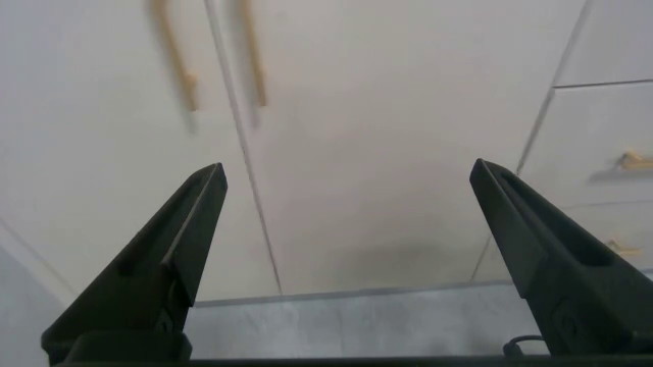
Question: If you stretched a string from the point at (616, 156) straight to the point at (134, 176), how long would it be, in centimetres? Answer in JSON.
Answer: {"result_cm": 70.5}

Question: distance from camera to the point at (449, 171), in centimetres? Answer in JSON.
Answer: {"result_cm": 48.5}

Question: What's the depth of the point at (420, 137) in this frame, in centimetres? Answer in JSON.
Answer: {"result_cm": 44.1}

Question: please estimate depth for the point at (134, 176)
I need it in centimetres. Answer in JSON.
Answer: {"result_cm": 46.5}

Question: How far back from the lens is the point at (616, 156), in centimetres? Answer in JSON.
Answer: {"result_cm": 48.5}

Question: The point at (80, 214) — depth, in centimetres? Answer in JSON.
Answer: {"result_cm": 51.0}

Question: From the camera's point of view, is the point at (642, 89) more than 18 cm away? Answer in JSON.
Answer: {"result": true}

